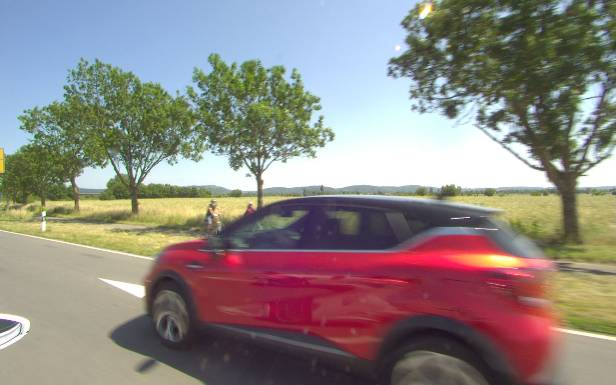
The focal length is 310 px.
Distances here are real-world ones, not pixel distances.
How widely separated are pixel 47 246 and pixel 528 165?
1711 centimetres

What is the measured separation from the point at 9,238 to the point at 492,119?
19.7 m

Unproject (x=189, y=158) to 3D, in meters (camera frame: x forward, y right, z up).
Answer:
(28.66, -10.81, 3.53)

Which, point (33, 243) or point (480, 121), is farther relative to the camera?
point (480, 121)

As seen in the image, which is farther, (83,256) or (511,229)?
(83,256)

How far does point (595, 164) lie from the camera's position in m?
10.3

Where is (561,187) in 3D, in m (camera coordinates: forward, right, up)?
(10.74, 8.64, 0.36)

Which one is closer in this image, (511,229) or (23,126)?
(511,229)

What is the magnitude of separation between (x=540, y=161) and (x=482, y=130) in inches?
92.0

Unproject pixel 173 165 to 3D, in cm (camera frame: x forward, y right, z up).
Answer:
(3162, -1351, 319)

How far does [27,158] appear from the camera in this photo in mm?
42481

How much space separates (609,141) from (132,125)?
30.8 meters

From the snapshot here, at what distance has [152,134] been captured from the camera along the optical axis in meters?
27.3

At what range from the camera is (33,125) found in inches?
1281

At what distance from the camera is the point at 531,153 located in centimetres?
1180

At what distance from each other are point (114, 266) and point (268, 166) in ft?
40.5

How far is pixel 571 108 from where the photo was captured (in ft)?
31.0

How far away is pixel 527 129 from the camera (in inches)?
423

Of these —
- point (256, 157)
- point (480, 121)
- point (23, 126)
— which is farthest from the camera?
point (23, 126)

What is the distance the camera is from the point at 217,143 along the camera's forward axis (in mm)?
19849

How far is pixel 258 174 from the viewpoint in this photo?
18627mm

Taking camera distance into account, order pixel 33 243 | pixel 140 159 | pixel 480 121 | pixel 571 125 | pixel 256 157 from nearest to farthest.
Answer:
pixel 571 125, pixel 33 243, pixel 480 121, pixel 256 157, pixel 140 159

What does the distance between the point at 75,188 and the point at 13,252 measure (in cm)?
3183
